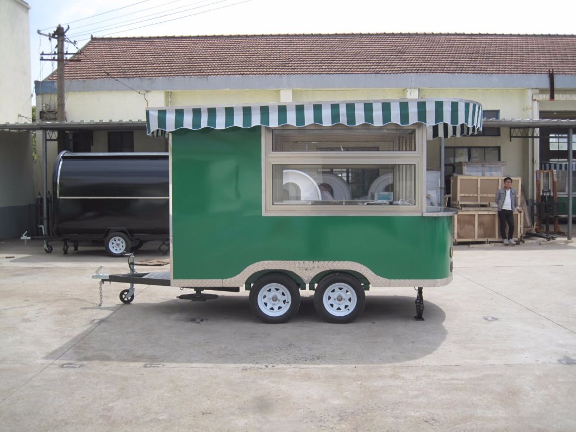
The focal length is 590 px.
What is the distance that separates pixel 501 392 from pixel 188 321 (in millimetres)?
4108

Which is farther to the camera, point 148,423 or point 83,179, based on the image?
point 83,179

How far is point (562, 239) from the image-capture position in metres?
16.9

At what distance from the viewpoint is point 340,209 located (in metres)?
7.39

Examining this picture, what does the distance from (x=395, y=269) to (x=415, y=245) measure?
1.28 feet

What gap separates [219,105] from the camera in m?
7.26

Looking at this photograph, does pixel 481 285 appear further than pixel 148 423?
Yes

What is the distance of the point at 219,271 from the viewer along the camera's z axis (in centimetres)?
751

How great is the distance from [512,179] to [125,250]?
10673mm

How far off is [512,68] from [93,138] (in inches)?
585

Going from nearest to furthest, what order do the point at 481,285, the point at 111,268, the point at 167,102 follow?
1. the point at 481,285
2. the point at 111,268
3. the point at 167,102

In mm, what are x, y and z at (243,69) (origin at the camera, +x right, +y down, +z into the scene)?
(-1594, -5196, 20969)

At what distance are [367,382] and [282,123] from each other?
3.27 metres

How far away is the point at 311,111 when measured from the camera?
7160 mm

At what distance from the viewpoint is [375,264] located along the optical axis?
738cm

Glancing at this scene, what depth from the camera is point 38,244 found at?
57.3 feet

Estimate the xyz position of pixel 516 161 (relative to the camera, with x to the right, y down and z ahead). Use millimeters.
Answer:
(7922, -1884, 20453)

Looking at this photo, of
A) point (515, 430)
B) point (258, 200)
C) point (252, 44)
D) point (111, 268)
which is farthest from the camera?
point (252, 44)

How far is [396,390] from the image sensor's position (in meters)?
5.20

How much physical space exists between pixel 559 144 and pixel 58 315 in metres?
20.5

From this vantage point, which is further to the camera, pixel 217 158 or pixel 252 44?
pixel 252 44

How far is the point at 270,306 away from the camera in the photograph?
7.58m

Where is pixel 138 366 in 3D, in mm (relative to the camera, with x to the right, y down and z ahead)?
(-1489, 1503, 5891)
